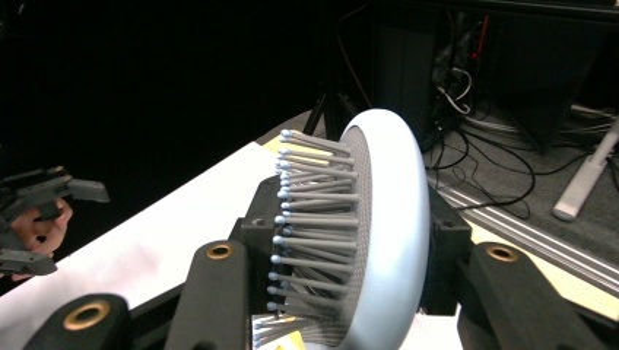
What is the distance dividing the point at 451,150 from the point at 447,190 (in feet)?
0.883

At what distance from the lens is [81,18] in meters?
0.861

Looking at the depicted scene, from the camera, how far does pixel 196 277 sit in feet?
0.204

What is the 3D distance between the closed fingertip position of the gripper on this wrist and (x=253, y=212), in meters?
0.037

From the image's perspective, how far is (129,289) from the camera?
0.450 meters

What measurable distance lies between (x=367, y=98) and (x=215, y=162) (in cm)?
74.7

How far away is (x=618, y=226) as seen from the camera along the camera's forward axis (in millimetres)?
1137

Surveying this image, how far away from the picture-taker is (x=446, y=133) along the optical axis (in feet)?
5.132

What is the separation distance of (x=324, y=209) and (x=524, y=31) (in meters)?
1.521

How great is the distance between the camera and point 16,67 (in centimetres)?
82.0

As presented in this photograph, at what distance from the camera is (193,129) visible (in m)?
1.213

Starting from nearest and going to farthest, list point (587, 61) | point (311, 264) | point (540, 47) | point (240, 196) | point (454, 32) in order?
point (311, 264)
point (240, 196)
point (587, 61)
point (540, 47)
point (454, 32)

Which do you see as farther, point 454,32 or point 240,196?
point 454,32

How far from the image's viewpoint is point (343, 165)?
0.304 ft

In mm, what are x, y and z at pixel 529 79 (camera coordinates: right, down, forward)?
(888, -390, 1263)

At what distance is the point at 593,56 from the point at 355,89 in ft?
2.744

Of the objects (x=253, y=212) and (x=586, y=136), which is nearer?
(x=253, y=212)

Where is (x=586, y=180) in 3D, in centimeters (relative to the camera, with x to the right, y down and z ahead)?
(110.5, 1.5, 125.0)

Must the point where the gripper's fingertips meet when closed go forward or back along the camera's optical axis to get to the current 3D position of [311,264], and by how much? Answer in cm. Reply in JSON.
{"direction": "back", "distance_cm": 3.5}

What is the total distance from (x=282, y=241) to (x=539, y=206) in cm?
148.9

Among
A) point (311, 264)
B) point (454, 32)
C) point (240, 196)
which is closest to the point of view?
point (311, 264)

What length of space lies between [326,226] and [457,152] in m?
1.620

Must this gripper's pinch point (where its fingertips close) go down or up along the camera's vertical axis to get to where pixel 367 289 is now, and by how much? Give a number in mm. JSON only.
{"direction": "down", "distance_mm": 17}

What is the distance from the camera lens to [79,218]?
3.514 ft

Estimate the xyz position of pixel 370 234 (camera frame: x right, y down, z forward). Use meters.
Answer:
(0.014, 0.013, 0.072)

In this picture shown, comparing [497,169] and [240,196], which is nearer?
[240,196]

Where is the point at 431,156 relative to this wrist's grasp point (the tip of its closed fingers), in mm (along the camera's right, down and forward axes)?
(586, -103, 1418)
